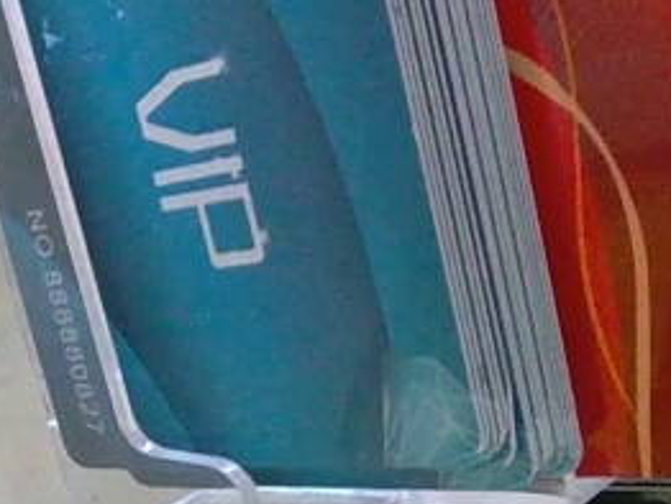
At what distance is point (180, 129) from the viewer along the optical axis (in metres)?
0.100

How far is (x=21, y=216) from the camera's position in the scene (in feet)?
0.371

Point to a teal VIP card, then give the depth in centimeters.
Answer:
(201, 118), 9.9 centimeters

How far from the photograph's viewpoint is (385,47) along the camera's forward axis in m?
0.089

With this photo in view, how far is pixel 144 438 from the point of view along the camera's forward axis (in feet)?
0.373

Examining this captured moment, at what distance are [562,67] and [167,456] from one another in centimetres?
5.9

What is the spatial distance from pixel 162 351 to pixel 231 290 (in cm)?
1.2

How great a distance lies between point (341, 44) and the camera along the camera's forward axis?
0.296 feet

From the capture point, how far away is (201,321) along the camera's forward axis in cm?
10.5

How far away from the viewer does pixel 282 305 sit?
100 mm

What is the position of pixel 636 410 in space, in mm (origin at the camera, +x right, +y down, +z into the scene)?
(31, 16, 103)

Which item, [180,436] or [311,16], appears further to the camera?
[180,436]

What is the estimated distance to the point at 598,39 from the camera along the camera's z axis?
3.72 inches

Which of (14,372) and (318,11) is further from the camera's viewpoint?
(14,372)

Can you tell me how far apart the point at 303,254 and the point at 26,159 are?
3.5cm

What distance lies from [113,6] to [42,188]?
2.3cm

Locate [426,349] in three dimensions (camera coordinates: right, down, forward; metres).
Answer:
(0.008, 0.009, 0.094)

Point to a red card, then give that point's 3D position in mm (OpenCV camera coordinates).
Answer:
[662,70], at (30, -17, 93)

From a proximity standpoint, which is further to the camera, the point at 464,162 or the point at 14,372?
the point at 14,372
